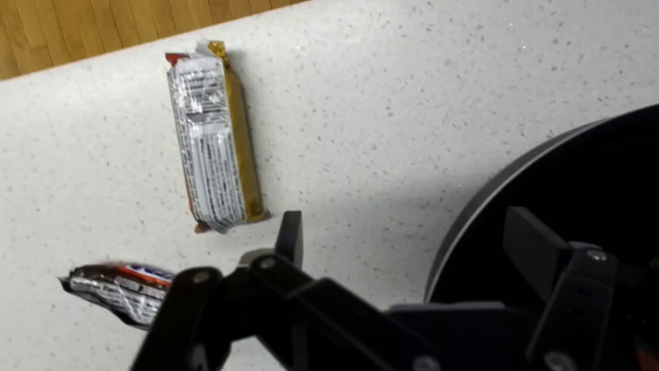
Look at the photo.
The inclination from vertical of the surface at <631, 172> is 85 deg.
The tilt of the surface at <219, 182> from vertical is 84 deg.
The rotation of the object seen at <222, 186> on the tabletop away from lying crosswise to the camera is 84 deg.
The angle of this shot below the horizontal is 78 deg.
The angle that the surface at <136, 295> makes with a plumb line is 50 deg.
